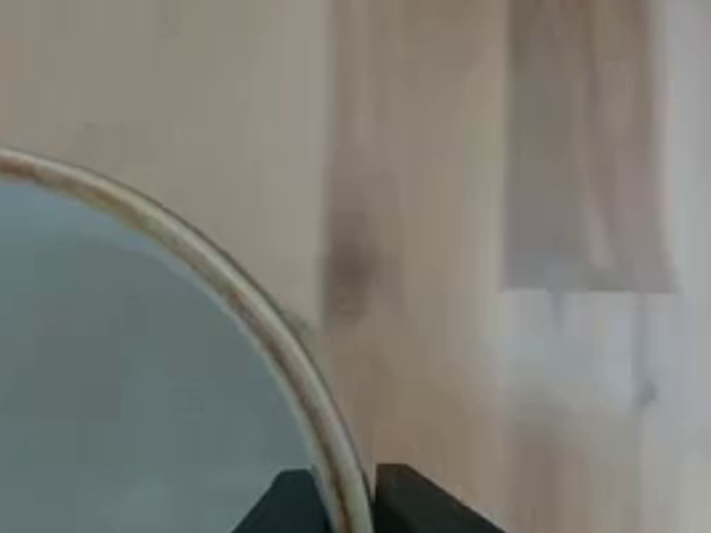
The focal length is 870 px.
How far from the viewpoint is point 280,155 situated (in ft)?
0.719

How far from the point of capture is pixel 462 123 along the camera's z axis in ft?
0.727

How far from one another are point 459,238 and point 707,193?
6.0 cm

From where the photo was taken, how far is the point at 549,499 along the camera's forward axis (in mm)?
212

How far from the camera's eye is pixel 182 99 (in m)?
0.220

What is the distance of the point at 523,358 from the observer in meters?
0.215

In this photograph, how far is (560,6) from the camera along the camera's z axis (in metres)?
0.226

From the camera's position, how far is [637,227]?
220 mm

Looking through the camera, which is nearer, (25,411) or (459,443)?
(25,411)

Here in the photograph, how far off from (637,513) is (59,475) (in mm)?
146

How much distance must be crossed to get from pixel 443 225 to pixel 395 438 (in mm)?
53

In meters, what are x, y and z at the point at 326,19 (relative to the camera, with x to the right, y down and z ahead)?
(-0.008, -0.061, 0.223)

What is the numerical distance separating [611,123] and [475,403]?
0.075 m

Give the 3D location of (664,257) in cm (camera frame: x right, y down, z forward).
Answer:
(7.3, -0.2, 21.9)

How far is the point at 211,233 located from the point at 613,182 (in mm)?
99

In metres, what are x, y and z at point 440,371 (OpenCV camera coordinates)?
(0.020, 0.026, 0.214)

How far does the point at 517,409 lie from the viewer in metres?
0.214

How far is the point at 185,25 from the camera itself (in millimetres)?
222

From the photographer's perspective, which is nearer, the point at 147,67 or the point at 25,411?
the point at 25,411

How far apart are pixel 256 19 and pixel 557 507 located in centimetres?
14.1
